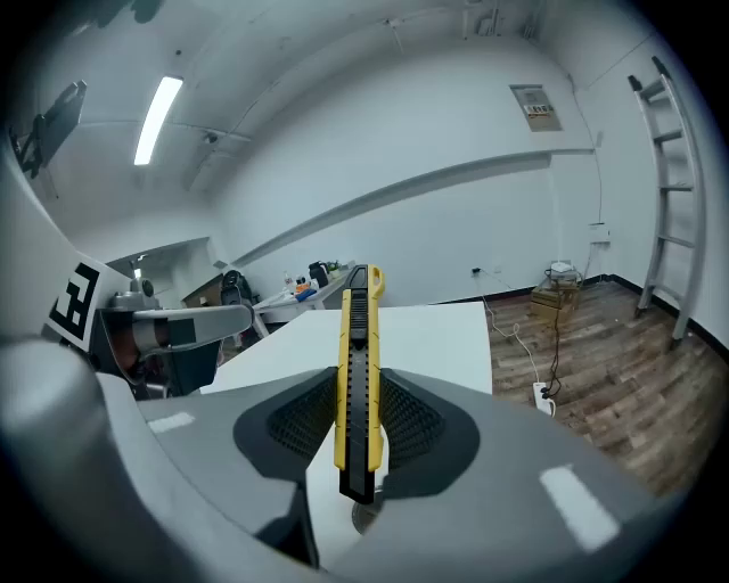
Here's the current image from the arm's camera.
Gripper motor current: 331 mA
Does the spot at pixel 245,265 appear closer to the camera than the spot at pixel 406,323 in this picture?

No.

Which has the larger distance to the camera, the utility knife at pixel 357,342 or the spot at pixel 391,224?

spot at pixel 391,224

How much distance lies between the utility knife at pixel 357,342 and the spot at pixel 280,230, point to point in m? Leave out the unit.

2.47

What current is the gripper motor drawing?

331 mA

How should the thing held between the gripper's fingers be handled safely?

Keep the blade retracted and hold it by its yellow and black body, away from the cutting end.

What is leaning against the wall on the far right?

A metal ladder

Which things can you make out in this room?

Utility knife, gripper, tables, ladder, power strip, ceiling light

